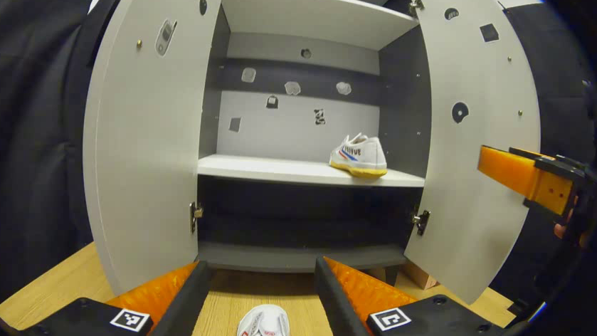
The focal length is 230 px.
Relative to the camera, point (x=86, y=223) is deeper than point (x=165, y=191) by 43 cm.
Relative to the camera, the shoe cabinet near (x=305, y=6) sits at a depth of 46 cm.
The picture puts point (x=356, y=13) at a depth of 46 cm.
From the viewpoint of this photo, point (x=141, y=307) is 7 cm away.
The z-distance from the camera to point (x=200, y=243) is 44 cm.
